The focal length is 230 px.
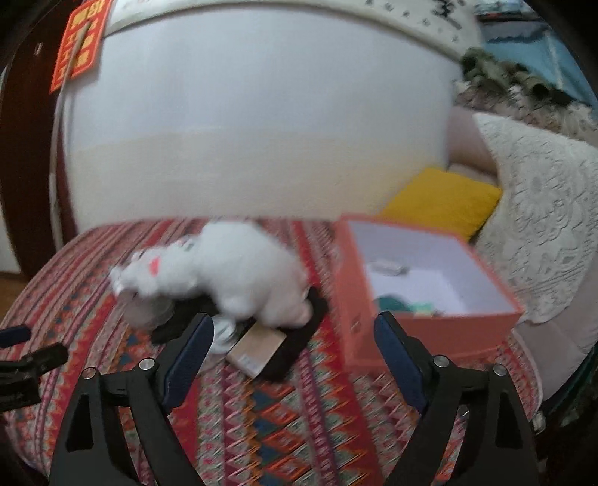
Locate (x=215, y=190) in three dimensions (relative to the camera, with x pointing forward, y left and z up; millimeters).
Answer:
(759, 273, 223)

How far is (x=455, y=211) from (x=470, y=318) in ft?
1.64

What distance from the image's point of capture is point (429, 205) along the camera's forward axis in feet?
2.21

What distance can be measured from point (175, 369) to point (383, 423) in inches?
11.40

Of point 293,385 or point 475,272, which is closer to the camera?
point 293,385

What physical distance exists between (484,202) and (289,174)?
0.68 metres

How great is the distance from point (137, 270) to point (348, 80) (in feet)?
2.69

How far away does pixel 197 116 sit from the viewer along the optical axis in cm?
61.8

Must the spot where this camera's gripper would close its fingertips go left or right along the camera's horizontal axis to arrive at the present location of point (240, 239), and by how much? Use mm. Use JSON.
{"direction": "left", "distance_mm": 73}

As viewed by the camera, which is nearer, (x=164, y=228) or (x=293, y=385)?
(x=293, y=385)

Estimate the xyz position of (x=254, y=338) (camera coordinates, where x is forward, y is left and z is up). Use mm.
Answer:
(319, 57, -124)

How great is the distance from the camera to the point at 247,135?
26.77 inches

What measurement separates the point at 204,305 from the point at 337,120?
27.28 inches

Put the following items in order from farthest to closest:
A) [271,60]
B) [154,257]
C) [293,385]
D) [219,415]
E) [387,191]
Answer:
[387,191]
[271,60]
[154,257]
[293,385]
[219,415]

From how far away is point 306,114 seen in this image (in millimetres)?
661

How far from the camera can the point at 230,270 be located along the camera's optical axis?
0.28 metres

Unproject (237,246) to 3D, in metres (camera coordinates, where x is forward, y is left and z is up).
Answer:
(0.295, 0.073, 0.008)

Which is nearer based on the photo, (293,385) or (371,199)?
(293,385)

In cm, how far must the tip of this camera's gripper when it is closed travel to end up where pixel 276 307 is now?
19.7

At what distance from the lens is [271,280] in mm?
314

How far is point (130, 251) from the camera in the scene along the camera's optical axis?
0.53 m

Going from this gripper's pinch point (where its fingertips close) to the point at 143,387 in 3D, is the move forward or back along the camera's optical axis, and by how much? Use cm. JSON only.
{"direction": "back", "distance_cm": 7.6}

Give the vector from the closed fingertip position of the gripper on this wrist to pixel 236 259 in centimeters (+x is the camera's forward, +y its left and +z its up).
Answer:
(15.7, 7.4, 2.9)

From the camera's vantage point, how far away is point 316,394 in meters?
0.27

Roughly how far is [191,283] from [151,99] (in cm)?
69.8

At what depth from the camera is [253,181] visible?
76.1 centimetres

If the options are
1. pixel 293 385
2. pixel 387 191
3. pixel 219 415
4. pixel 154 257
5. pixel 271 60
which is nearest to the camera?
pixel 219 415
